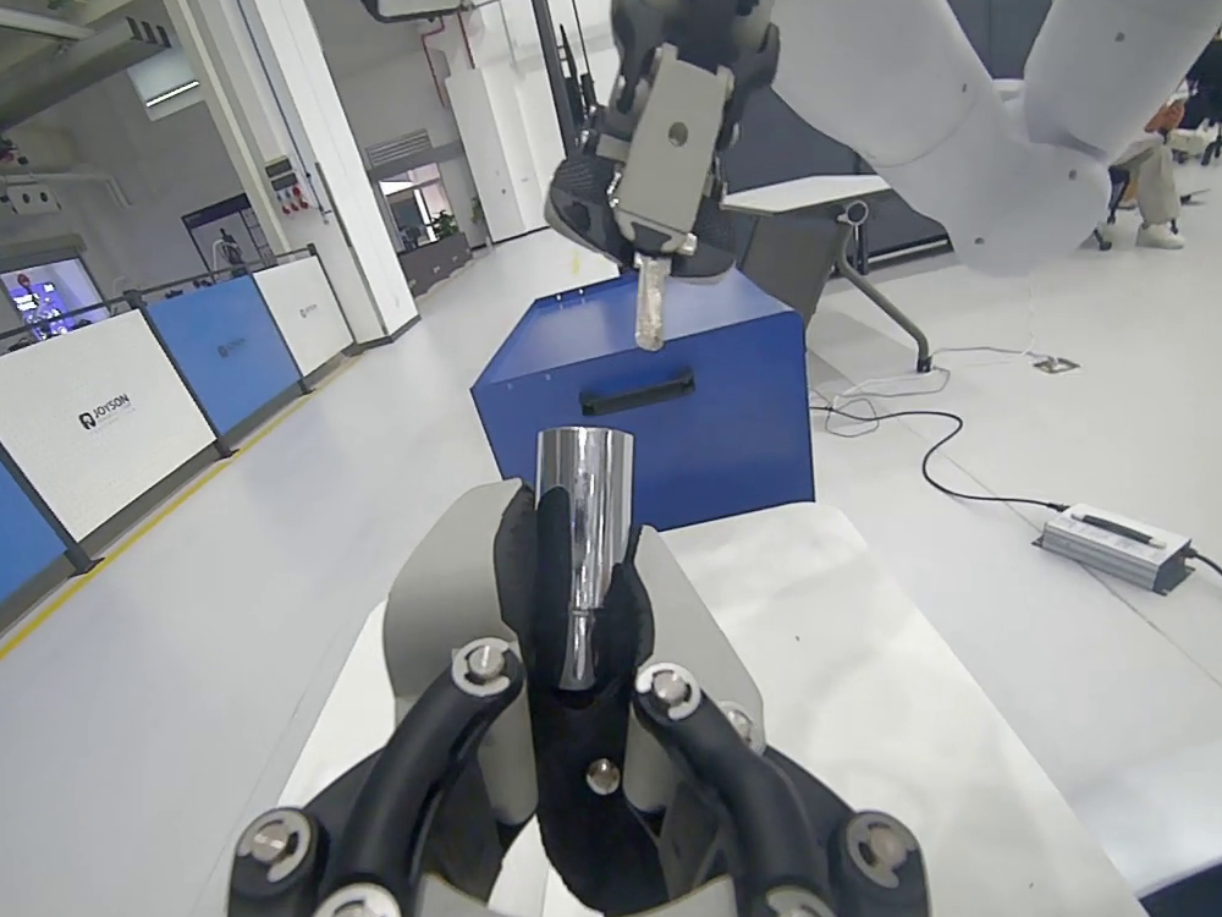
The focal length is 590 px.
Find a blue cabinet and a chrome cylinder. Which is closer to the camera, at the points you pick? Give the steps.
Blue cabinet: at (717, 400), depth ≈ 71.5 cm
Chrome cylinder: at (582, 536), depth ≈ 11.1 cm
Comparison: 11.1 < 71.5
Closer: chrome cylinder
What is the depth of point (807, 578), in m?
0.60
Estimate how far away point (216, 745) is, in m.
1.52
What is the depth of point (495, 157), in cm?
659.1
